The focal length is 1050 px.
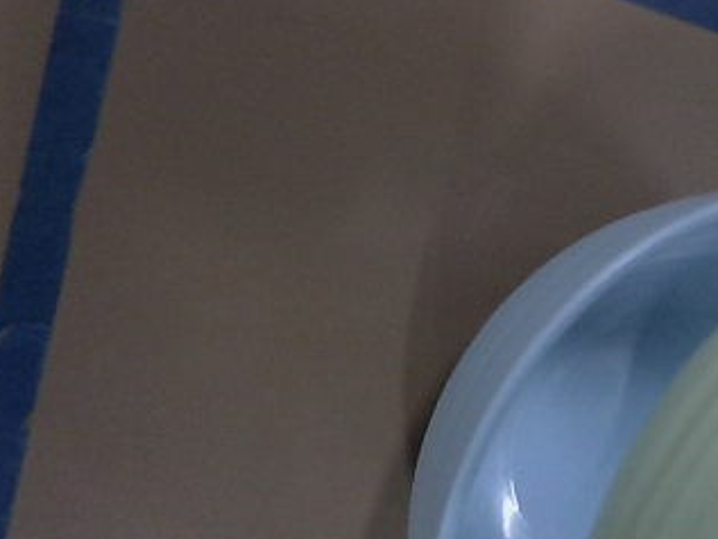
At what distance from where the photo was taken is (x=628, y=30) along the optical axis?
8.51 inches

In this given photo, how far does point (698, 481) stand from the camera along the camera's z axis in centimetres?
10.9

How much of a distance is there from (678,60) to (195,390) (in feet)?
0.400

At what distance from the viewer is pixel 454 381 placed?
197 millimetres

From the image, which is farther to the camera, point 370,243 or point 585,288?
point 370,243

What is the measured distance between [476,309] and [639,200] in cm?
4.4

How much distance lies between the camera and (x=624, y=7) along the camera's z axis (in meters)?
0.215

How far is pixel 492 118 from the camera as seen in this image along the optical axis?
21.1 centimetres

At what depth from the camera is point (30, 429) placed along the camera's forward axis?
0.197m

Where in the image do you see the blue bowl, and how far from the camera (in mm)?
[558,447], 221 mm

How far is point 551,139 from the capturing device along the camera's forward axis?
216mm

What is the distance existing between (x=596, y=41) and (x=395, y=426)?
3.55 inches

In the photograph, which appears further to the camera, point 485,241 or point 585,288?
point 485,241

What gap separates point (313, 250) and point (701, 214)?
0.074 metres

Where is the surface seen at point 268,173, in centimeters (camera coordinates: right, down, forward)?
(-1.7, -1.8, 19.9)

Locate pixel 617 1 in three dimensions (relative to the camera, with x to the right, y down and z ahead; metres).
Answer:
(0.054, -0.056, 0.214)

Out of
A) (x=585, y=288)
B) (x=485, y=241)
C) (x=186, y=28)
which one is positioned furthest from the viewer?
(x=485, y=241)

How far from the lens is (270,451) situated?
21.1 cm
